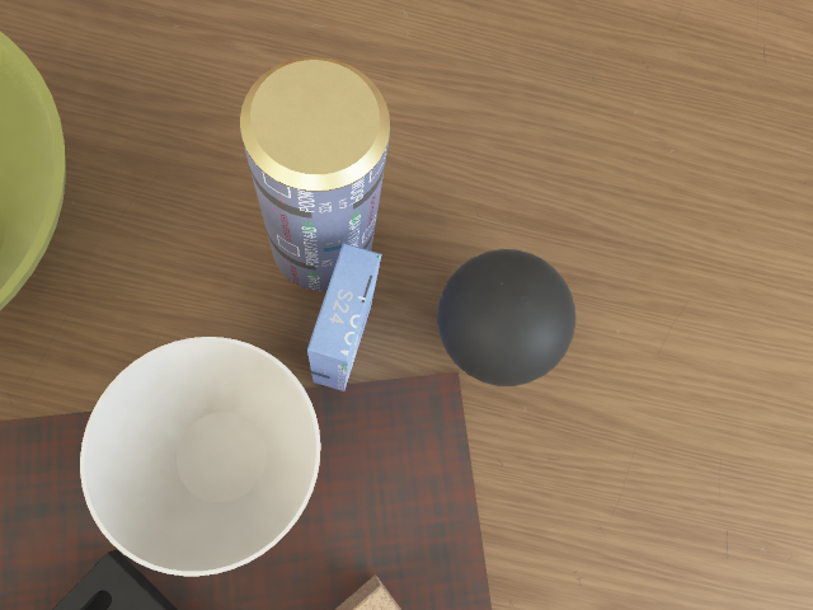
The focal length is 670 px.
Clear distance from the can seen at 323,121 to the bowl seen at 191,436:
45 millimeters
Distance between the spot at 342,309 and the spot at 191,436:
119 millimeters
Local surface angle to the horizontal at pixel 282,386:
69°
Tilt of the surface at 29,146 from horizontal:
53°
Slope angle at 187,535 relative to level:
56°
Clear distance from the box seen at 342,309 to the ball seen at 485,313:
32 millimeters
